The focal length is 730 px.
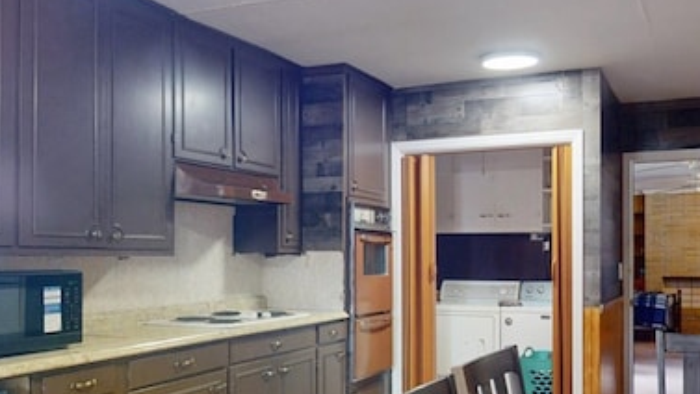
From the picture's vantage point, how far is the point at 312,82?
4294 mm

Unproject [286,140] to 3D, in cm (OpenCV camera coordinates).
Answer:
(-35, -31, 415)

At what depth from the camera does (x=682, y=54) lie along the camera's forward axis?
3838mm

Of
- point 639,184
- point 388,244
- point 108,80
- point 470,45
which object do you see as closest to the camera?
point 108,80

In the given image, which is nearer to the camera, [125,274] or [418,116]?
[125,274]

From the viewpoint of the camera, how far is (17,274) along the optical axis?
2462mm

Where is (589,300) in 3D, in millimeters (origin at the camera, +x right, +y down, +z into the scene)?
(1371, 588, 4039)

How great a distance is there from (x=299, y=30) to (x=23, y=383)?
2063mm

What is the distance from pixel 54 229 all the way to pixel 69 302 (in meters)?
0.29

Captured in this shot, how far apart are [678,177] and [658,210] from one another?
7.11 feet

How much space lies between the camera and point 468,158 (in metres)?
6.00

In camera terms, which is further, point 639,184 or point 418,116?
point 639,184

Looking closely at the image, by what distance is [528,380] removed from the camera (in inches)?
189

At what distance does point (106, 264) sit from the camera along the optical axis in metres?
3.37

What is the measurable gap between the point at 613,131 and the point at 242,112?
2479 mm

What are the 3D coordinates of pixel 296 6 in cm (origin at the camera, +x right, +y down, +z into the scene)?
(-23, -82, 327)

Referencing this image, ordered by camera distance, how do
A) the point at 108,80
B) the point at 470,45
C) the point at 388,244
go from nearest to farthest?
the point at 108,80 → the point at 470,45 → the point at 388,244

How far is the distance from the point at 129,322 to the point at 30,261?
57 centimetres

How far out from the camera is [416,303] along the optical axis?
4802mm

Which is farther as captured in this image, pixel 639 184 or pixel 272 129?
pixel 639 184

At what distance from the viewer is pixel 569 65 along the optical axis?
4.07 meters

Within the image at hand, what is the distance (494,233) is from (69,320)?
397 centimetres

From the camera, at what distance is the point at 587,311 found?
4.03 meters
